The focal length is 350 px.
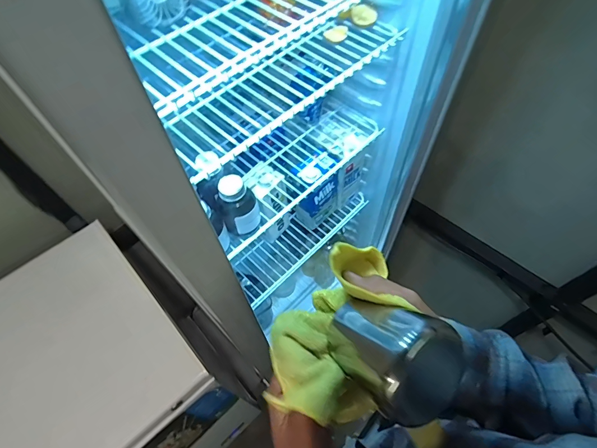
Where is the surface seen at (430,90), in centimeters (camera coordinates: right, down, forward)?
(22.1, -22.5, 58.8)

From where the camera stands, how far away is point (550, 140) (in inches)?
28.12

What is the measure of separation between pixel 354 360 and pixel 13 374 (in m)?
0.966

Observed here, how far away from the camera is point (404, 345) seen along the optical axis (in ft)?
0.830

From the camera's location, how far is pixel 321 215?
86.5 centimetres

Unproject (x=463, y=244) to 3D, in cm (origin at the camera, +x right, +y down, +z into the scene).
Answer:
(45.0, 5.6, 95.5)

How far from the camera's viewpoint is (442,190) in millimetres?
919

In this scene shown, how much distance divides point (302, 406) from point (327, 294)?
9.8cm

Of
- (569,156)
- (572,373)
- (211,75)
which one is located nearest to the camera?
(572,373)

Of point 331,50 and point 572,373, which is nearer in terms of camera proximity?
point 572,373

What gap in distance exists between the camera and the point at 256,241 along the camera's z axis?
35.00 inches

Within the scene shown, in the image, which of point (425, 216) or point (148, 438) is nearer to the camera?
point (148, 438)

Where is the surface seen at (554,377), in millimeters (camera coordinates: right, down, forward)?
(244, 147, 334)

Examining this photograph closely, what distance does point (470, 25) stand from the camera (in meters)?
0.475

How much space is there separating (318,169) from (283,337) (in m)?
0.495

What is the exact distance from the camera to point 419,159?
72.5 cm

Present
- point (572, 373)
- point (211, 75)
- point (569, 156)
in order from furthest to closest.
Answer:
point (569, 156) → point (211, 75) → point (572, 373)

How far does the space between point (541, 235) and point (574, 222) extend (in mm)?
71

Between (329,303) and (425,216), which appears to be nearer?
(329,303)

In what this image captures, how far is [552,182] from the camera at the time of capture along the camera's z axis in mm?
779

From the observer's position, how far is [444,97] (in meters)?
0.585

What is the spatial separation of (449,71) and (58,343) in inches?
43.93

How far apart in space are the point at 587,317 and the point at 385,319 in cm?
84.3
